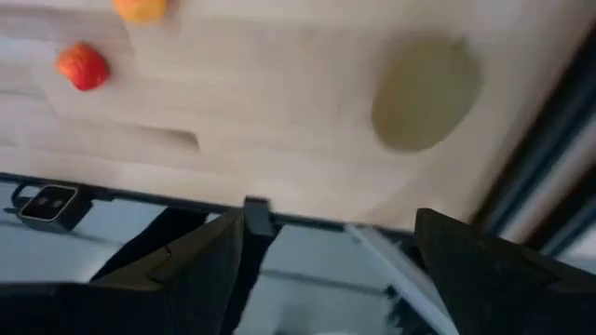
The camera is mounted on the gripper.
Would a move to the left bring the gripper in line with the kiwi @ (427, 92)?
no
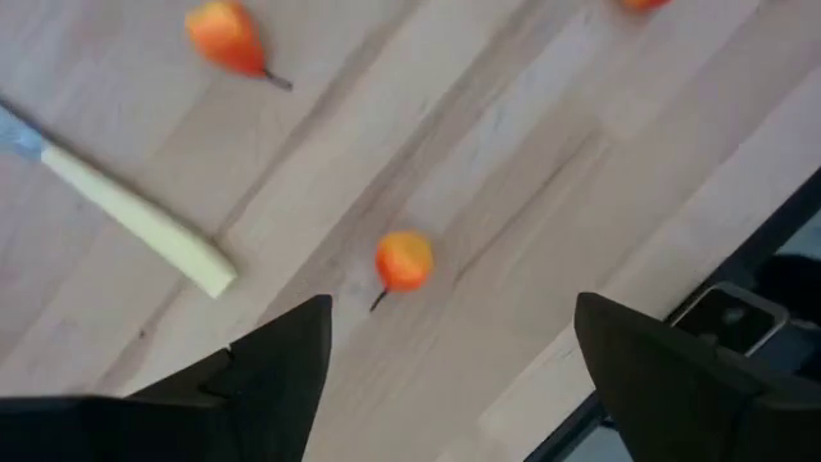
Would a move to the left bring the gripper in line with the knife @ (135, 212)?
yes
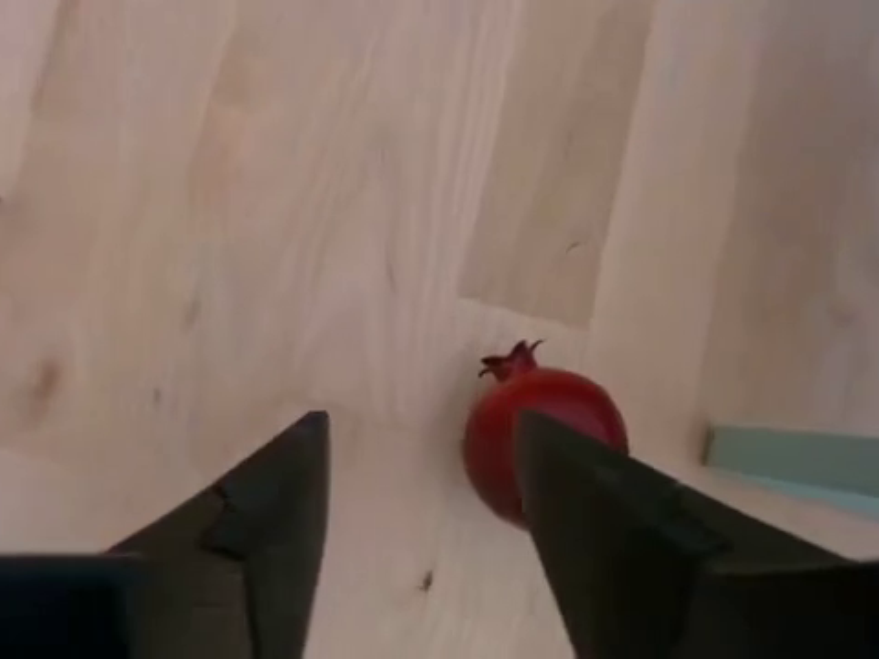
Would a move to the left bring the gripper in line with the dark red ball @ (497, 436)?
no
